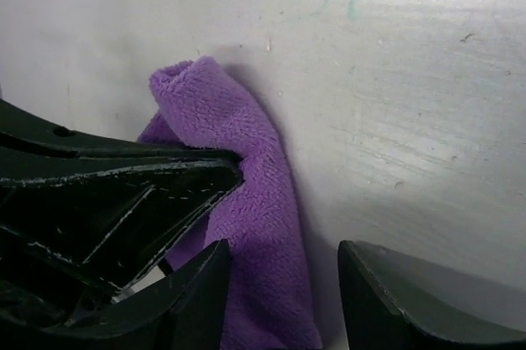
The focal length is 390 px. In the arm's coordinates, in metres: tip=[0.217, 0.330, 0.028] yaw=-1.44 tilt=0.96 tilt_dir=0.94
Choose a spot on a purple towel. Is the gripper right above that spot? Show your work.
Purple towel: at (207, 110)
Going straight down, the gripper lands at: (316, 238)
Error right in the image ≈ -0.033 m
Error up in the image ≈ 0.052 m
Image right, in the arm's axes = (cos(yaw), sin(yaw)) = (cos(-1.44), sin(-1.44)) = (0.130, -0.991)
Image up, in the arm's axes = (-sin(yaw), cos(yaw)) = (0.991, 0.130)
Move = error right × image right + error up × image up = -0.033 × (0.130, -0.991) + 0.052 × (0.991, 0.130) = (0.047, 0.039) m
Target = tip + move = (0.217, 0.330) + (0.047, 0.039) = (0.264, 0.369) m
Distance to move = √(0.047² + 0.039²) = 0.061 m
Lined up (within 0.02 m)? 0.061 ≥ 0.02, so no
